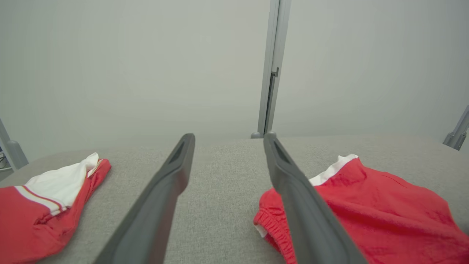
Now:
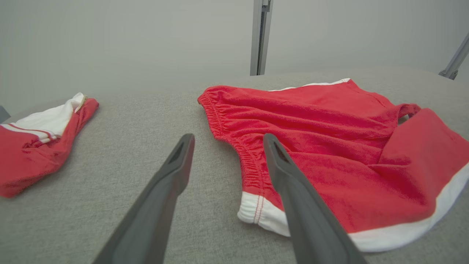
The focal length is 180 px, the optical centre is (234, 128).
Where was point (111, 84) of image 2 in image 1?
[124, 132]
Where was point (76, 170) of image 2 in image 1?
[79, 250]
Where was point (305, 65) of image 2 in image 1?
[311, 123]
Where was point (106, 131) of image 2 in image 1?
[114, 201]
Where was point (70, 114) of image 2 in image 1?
[83, 179]
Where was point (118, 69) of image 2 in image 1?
[134, 119]
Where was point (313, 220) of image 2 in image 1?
on the gripper
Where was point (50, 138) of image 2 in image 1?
[60, 210]
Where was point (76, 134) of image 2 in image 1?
[85, 202]
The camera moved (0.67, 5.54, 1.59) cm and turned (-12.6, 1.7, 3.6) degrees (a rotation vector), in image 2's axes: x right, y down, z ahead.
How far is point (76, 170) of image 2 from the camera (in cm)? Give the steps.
Same point in image 1: (79, 250)
Lens distortion: too large to triangulate
Depth by eye ≈ 19.6 cm
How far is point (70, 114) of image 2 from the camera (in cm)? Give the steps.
Same point in image 1: (83, 179)
Lens distortion: too large to triangulate
Depth by eye ≈ 25.8 cm
